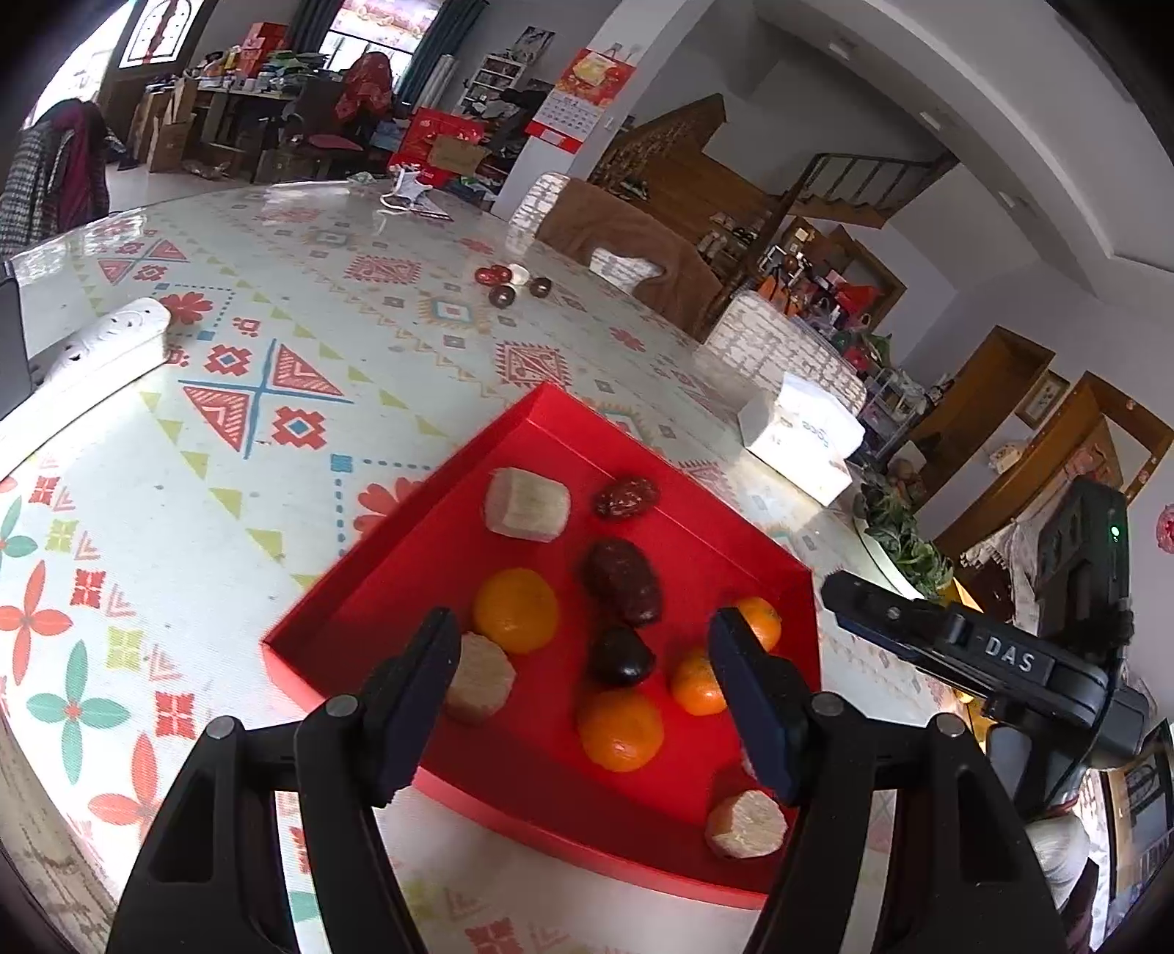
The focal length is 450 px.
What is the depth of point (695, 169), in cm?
343.7
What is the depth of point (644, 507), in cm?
27.3
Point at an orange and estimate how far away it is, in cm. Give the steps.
Pixel: (515, 604)
Opposite edges: (482, 585), (553, 634)
Span in the image = √((553 − 482)² + (634 − 585)²) = 86 px
Physical span ≈ 3.4 cm
Depth = focal length × physical span ÷ span in the image = 450 × 3.4 ÷ 86 = 17.8 cm
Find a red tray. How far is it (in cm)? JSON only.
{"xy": [519, 773], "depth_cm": 14.6}
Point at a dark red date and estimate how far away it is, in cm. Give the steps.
Pixel: (625, 498)
Opposite edges: (595, 504), (658, 491)
Span in the image = √((658 − 595)² + (504 − 491)²) = 64 px
Physical span ≈ 4.1 cm
Depth = focal length × physical span ÷ span in the image = 450 × 4.1 ÷ 64 = 28.8 cm
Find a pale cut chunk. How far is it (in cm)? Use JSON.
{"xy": [478, 690], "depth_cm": 14.7}
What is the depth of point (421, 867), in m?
0.106
